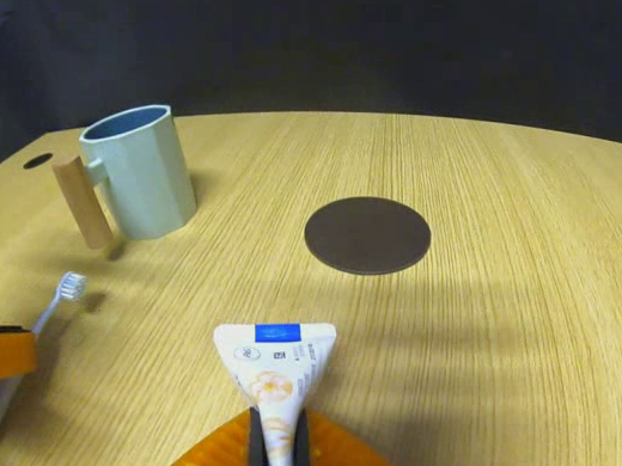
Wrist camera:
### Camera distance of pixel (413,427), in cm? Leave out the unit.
14.6

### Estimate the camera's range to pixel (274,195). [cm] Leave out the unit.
30.8

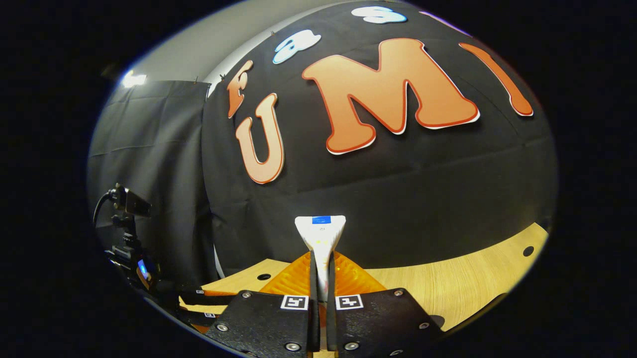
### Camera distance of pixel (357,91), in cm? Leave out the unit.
28.6

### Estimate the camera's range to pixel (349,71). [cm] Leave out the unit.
28.1

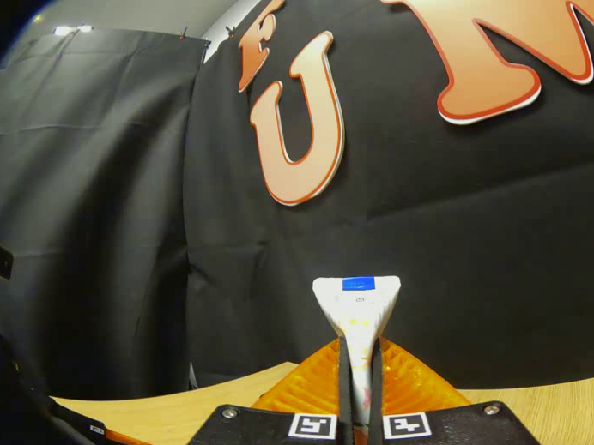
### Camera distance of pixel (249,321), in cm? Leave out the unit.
58.5

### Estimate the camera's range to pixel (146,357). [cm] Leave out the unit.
58.9

